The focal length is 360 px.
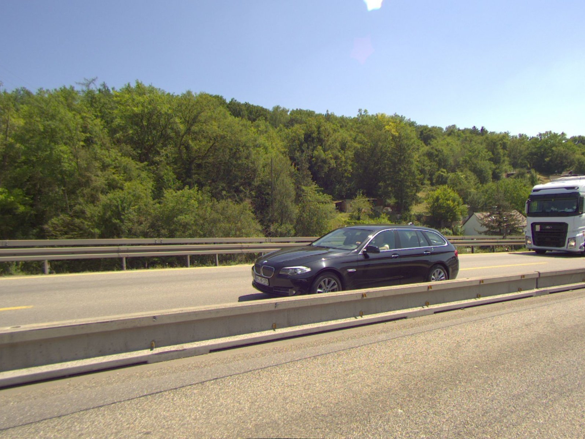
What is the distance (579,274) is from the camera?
31.2ft

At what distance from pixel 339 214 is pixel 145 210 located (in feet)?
138

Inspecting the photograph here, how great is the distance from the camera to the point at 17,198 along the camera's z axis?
4604 cm

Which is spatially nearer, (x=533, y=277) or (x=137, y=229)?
(x=533, y=277)

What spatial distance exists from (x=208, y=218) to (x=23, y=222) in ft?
86.2

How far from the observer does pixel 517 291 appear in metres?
7.74

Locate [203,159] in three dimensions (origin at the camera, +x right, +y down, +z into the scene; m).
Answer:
(-16.55, -10.69, 66.57)

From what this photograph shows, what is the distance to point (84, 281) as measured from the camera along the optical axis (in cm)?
817

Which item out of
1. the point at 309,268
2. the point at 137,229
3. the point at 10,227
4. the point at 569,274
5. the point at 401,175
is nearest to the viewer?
the point at 309,268

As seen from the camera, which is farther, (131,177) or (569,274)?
(131,177)

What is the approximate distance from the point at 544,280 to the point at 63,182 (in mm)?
53983

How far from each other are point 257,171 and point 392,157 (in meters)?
33.1

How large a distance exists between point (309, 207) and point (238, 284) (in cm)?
4689

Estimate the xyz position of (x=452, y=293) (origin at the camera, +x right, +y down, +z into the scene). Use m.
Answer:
(2.93, 1.32, 6.69)

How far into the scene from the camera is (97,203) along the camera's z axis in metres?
43.4

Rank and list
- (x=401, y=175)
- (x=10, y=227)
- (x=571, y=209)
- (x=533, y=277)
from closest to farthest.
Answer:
(x=533, y=277) < (x=571, y=209) < (x=10, y=227) < (x=401, y=175)

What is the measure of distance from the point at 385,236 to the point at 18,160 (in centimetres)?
6084

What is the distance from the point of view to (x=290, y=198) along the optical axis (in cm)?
6441

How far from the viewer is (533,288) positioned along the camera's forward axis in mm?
8146

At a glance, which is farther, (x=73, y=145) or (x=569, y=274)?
(x=73, y=145)

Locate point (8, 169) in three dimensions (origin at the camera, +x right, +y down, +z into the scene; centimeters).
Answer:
(-3718, -630, 4618)

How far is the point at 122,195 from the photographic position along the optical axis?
42429 millimetres

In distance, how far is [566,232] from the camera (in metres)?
19.2
